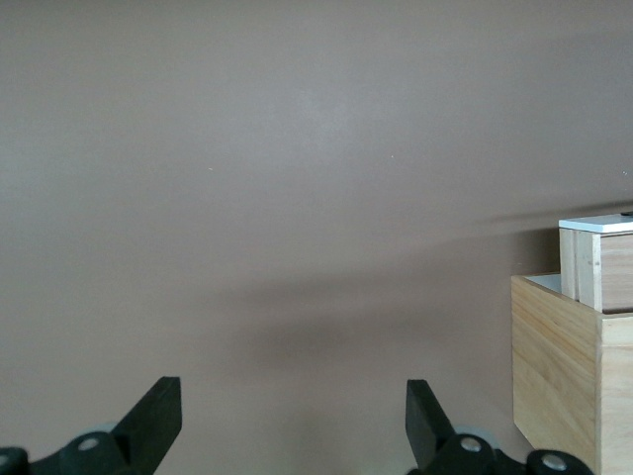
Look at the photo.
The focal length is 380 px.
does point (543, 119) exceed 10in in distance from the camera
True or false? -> true
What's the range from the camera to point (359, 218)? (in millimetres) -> 600
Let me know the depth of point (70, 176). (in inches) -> 23.4
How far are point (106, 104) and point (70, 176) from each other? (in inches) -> 5.0
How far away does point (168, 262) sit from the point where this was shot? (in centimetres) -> 61.4
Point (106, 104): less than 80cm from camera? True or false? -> true
